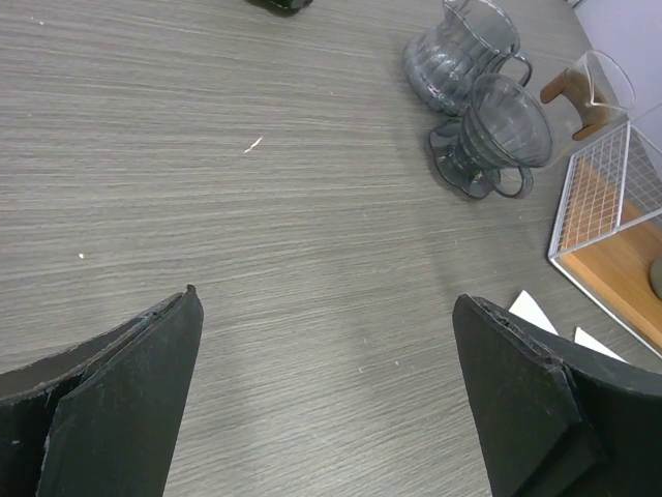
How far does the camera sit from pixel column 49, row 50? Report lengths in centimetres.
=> Somewhere near 32.9 cm.
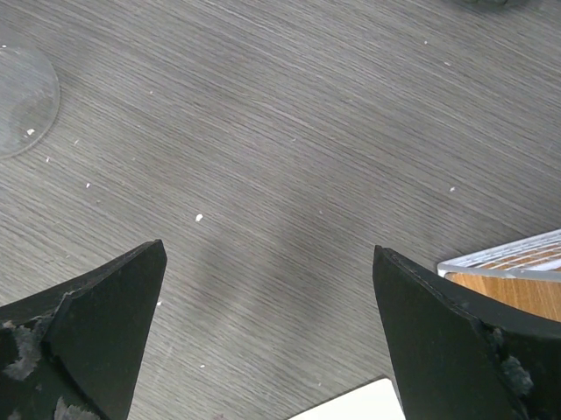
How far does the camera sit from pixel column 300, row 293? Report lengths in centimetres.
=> Somewhere near 25.1 cm.
